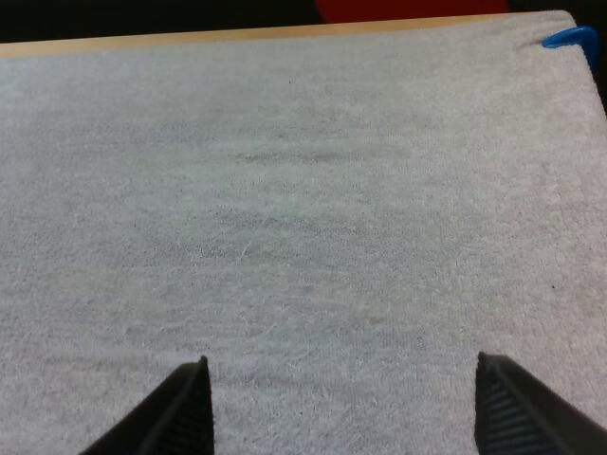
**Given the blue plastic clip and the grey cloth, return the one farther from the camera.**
The blue plastic clip.

